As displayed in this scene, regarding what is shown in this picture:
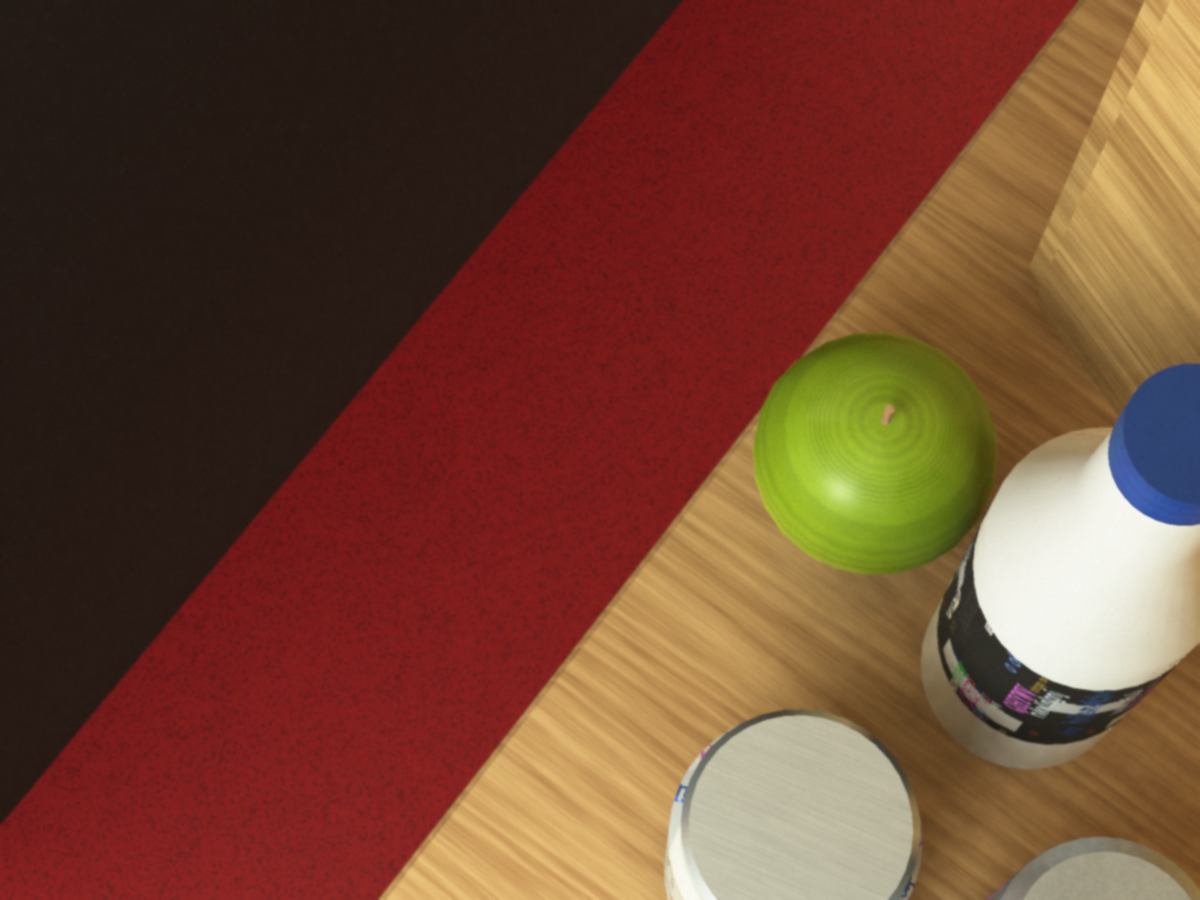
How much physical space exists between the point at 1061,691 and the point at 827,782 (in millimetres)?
62

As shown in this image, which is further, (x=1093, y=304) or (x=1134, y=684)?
(x=1093, y=304)

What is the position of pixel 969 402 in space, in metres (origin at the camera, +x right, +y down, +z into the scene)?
(0.102, -0.013, 0.706)

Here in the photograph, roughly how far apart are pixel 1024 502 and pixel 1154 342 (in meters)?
0.129

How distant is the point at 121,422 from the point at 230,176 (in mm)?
163

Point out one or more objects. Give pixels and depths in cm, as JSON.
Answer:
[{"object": "bottle", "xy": [1075, 585], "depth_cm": 57.8}]

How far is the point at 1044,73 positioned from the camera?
793 mm

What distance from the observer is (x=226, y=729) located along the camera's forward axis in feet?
5.344

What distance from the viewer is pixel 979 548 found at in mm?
620

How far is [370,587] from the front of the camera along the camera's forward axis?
1655 mm

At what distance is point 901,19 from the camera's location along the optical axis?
1.768 m

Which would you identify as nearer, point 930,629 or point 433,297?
point 930,629

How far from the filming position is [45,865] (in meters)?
1.605

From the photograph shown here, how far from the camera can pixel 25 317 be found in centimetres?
116.6

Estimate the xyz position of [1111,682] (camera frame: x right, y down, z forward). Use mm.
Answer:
(123, 56, 611)

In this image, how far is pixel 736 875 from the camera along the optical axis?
629mm

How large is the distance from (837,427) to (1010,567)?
0.358 feet

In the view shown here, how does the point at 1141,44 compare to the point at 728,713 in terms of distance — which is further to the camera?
the point at 728,713
